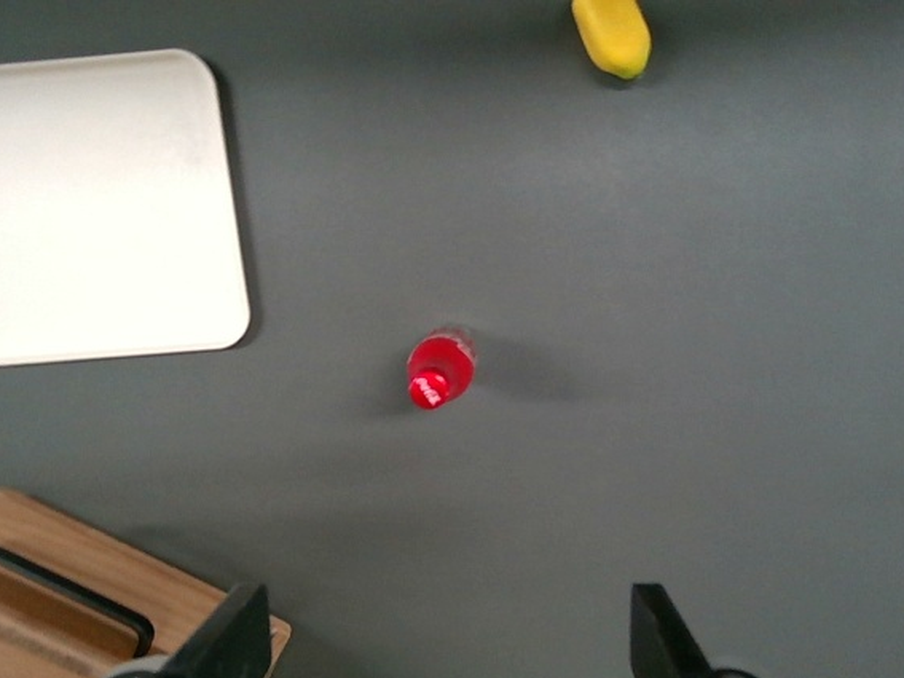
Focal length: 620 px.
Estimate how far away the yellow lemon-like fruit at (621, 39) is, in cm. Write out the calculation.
Physical size ≈ 5.6 cm
Edge pixels: (582, 39), (649, 39)
Size in pixels = 649 − 582 = 67 px
Distance from the camera = focal length × physical size / size in pixels = 620 × 5.6 / 67 = 51.8 cm
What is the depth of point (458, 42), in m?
0.552
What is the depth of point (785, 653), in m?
0.663
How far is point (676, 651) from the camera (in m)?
0.108
